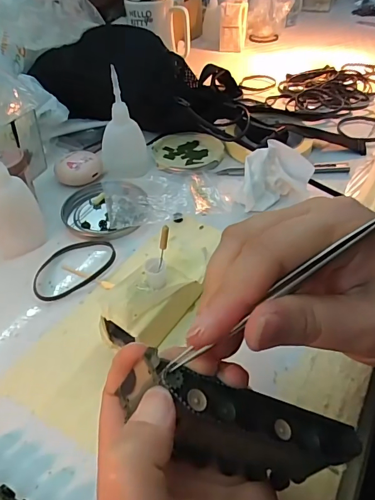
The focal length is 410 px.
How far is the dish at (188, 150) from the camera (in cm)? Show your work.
Edge pixels: (152, 155), (224, 148)
True span ≈ 8.2 cm
Span in the image = √((224 - 152)² + (155 - 148)²) = 72 px
Depth = focal length × true span / span in the image = 410 × 8.2 / 72 = 46.7 cm
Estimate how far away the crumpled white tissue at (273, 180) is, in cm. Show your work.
Edge pixels: (270, 140), (270, 208)
True span ≈ 6.4 cm
Span in the image = 208 - 140 = 68 px
Depth = focal length × true span / span in the image = 410 × 6.4 / 68 = 38.6 cm
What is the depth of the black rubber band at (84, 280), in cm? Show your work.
Edge pixels: (32, 289), (113, 245)
True span ≈ 7.4 cm
Span in the image = √((113 - 32)² + (289 - 245)²) = 92 px
Depth = focal length × true span / span in the image = 410 × 7.4 / 92 = 33.0 cm
